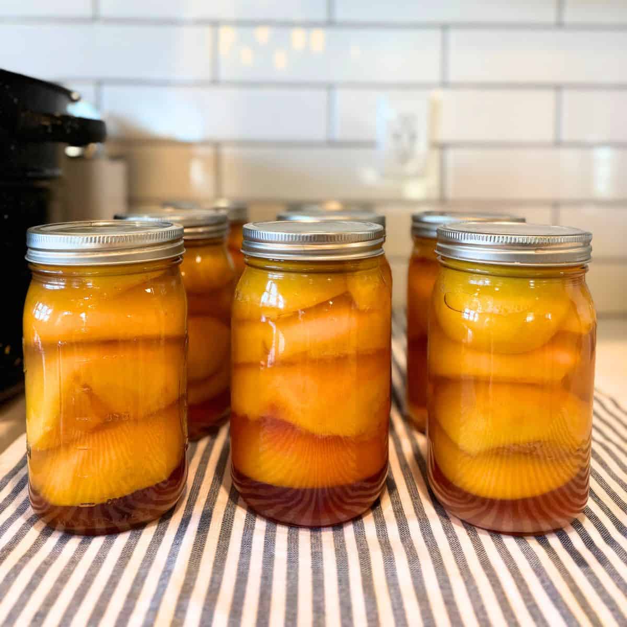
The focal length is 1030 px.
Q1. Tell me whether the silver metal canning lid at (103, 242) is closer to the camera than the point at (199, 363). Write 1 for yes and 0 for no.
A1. 1

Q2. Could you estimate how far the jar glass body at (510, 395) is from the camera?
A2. approx. 59.5 centimetres

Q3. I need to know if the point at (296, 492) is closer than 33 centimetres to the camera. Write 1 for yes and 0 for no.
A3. 0

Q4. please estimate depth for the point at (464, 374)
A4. approx. 61.0 centimetres

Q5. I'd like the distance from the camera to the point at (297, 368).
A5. approx. 60.2 centimetres

